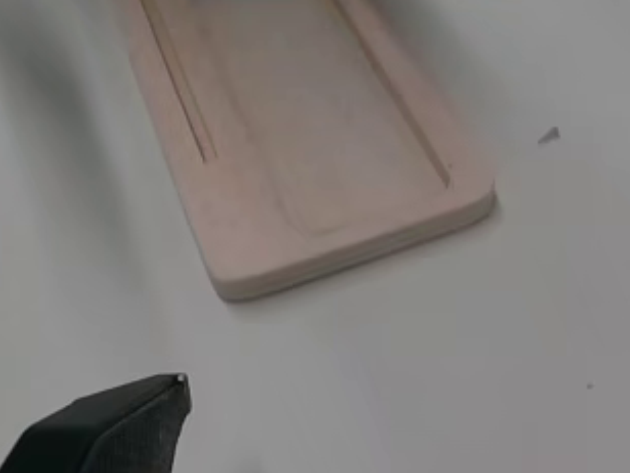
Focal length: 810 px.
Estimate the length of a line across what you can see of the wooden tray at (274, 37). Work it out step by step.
True size ≈ 6.2 cm
Edge pixels: (141, 86), (370, 3)
Apparent size = √((370 - 141)² + (86 - 3)²) = 244 px
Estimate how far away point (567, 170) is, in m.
0.177
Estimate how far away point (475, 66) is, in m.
0.196
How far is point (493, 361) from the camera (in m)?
0.153
